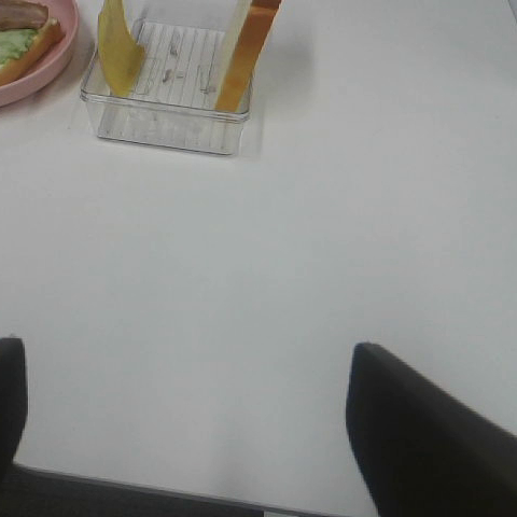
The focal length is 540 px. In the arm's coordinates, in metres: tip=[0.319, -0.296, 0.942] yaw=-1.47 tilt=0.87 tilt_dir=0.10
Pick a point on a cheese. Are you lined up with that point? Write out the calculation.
Cheese: at (121, 56)
Where the gripper would land, going straight down: (183, 476)
Gap right in the image ≈ -0.054 m
Gap up in the image ≈ 0.337 m
Image right, in the arm's axes = (cos(yaw), sin(yaw)) = (cos(-1.47), sin(-1.47)) = (0.101, -0.995)
Image up, in the arm's axes = (-sin(yaw), cos(yaw)) = (0.995, 0.101)
Move = gap right * image right + gap up * image up = -0.054 * (0.101, -0.995) + 0.337 * (0.995, 0.101) = (0.330, 0.088) m
Goal = tip + move = (0.319, -0.296) + (0.330, 0.088) = (0.649, -0.208) m
Distance to move = sqrt(0.330^2 + 0.088^2) = 0.342 m
Lined up (within 0.02 m)? 0.342 >= 0.02, so no
